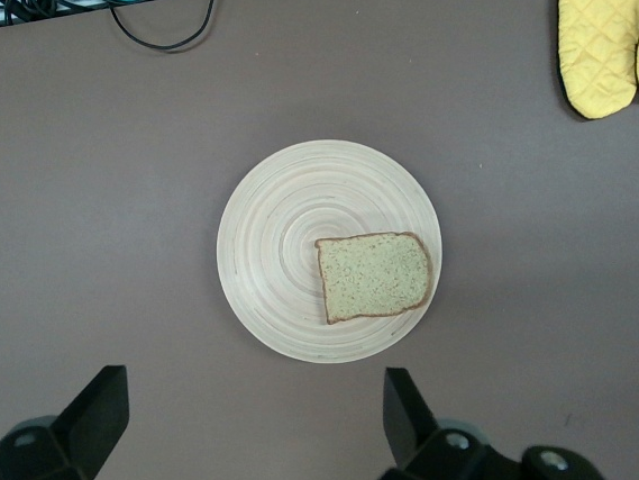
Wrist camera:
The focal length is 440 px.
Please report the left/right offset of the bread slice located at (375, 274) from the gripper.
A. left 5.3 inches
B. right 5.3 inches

B.

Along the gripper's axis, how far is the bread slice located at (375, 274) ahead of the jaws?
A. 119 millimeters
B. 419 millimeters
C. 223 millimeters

B.

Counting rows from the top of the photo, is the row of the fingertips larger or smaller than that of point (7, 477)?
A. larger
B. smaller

B.

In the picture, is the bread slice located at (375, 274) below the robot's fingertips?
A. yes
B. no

B.

